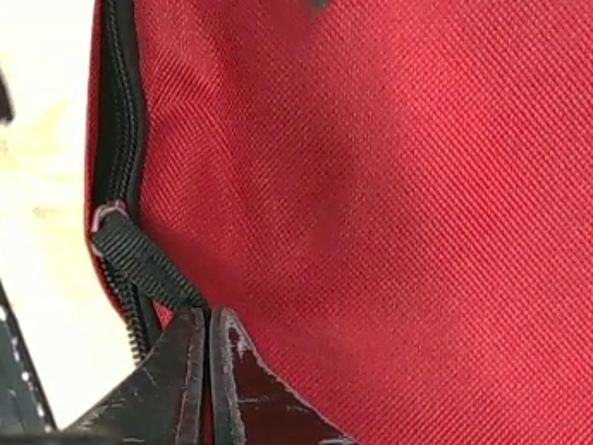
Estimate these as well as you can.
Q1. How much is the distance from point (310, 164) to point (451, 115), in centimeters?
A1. ~3.2cm

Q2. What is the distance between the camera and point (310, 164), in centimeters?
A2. ~15.8cm

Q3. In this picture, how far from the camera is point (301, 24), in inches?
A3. ~6.1in

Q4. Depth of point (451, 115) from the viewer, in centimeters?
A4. ~15.1cm

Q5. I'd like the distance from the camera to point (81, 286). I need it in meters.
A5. ~0.258m

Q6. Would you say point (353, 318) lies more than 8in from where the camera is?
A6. no

